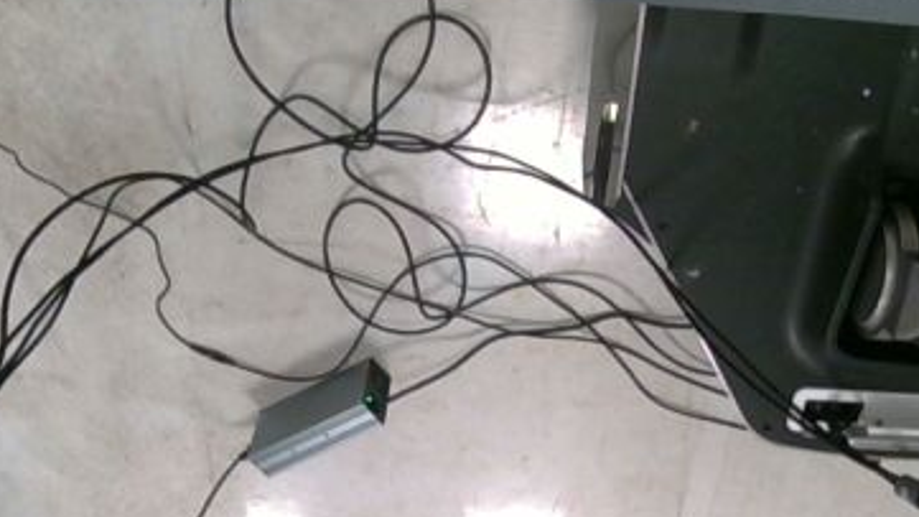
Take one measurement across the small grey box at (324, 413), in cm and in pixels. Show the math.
Actual size ≈ 20.7 cm
Edge pixels: (253, 446), (387, 385)
Size in the image = sqrt((387 - 253)^2 + (446 - 385)^2) = 147 px
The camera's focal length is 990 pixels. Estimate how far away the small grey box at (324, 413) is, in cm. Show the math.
Depth = focal length * actual size / size in the image = 990 * 20.7 / 147 = 139.4 cm
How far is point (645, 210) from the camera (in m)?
0.892
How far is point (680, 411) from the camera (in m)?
1.448
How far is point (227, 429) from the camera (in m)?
1.494
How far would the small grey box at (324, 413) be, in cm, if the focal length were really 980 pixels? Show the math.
Depth = focal length * actual size / size in the image = 980 * 20.7 / 147 = 138.0 cm
